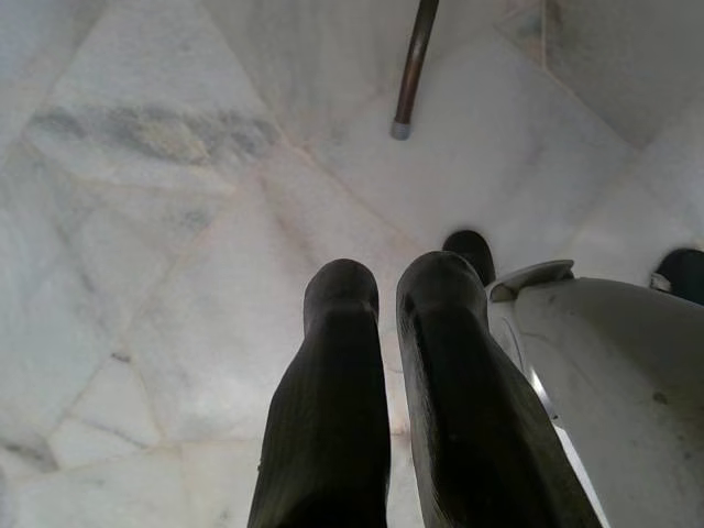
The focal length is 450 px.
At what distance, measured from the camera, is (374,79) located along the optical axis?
0.57 m

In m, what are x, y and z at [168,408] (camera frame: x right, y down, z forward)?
(-0.275, 0.214, 0.659)

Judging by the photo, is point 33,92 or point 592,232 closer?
point 592,232

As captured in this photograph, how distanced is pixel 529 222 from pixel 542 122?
125 mm

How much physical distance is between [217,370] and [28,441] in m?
0.33

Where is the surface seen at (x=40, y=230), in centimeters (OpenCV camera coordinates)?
(-46.1, -4.8, 65.3)

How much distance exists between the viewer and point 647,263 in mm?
559

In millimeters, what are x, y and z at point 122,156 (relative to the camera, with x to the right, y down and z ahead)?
(-326, -149, 626)

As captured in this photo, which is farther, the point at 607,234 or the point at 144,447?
the point at 144,447

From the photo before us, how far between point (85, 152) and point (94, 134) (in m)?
0.03

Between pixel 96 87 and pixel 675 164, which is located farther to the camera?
pixel 96 87

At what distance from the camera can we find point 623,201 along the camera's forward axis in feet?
1.82

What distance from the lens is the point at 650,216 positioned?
0.55 m

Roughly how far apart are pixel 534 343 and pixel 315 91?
467 mm

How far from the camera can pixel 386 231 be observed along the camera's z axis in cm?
59.2

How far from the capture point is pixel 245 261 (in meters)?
0.62

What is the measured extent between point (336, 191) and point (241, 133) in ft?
0.49

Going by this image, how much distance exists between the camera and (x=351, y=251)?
23.62 inches

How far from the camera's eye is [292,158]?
1.958ft

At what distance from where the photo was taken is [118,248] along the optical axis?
64.2 centimetres

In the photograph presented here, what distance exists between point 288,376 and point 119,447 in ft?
2.41
